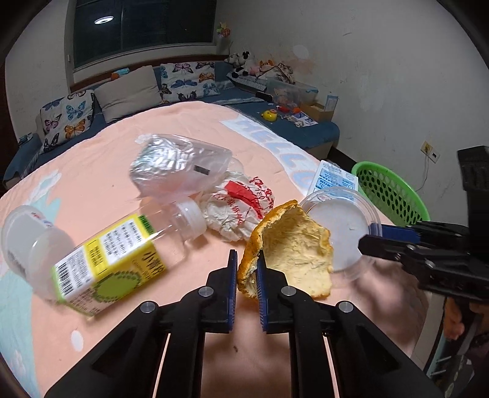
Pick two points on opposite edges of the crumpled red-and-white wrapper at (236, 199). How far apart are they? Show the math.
Actual size: about 6.8 cm
Edges: (213, 229), (254, 177)
Size in the image = sqrt((254 - 213)^2 + (229 - 177)^2) = 66 px
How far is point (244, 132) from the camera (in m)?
0.382
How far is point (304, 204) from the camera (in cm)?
17.4
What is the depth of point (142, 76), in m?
1.266
